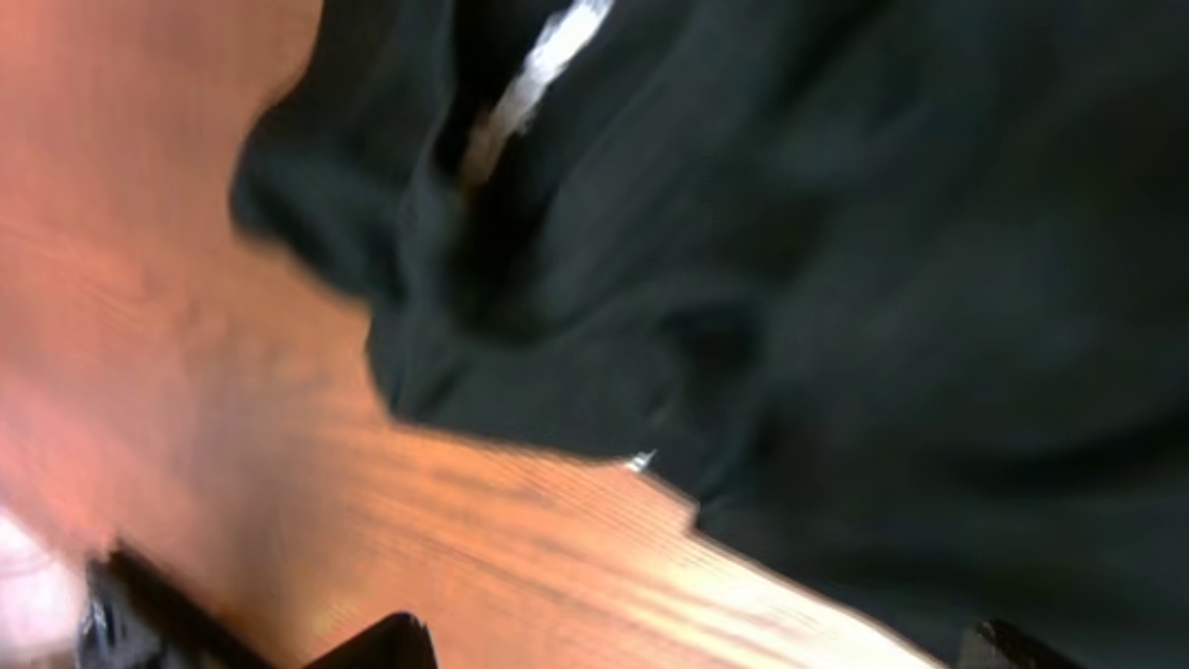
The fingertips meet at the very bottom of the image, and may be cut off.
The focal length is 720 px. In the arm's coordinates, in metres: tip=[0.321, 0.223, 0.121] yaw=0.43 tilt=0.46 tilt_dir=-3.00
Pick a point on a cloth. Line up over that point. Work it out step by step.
Cloth: at (936, 260)
Where the gripper would land: (857, 437)
Error right in the image ~ 0.015 m
Error up in the image ~ 0.044 m
Image right, in the arm's axes = (cos(yaw), sin(yaw)) = (cos(0.43), sin(0.43)) = (0.909, 0.417)
Image up, in the arm's axes = (-sin(yaw), cos(yaw)) = (-0.417, 0.909)
Move = error right * image right + error up * image up = 0.015 * (0.909, 0.417) + 0.044 * (-0.417, 0.909) = (-0.005, 0.046) m
Target = tip + move = (0.321, 0.223) + (-0.005, 0.046) = (0.316, 0.269) m
Length of the move = sqrt((-0.005)**2 + 0.046**2) = 0.046 m
Lined up to begin with (within 0.02 m)? 0.046 >= 0.02, so no
